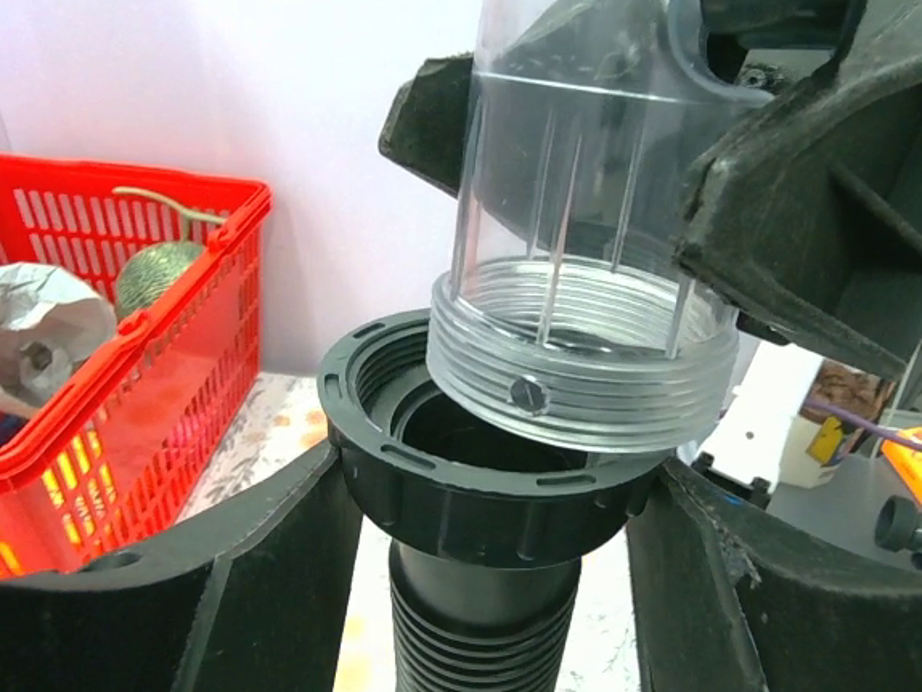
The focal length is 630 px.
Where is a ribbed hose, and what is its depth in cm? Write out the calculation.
Position in the image: (476, 683)
Edges: (396, 645), (560, 662)
Apparent size = √((560 - 396)² + (662 - 645)²) = 165 px
True size ≈ 3.7 cm
Distance = focal length × true size / apparent size = 630 × 3.7 / 165 = 14.1 cm
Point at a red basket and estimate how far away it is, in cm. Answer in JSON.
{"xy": [101, 471], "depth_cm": 44.0}
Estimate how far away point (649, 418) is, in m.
0.10
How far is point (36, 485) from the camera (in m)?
0.36
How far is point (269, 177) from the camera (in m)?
0.70
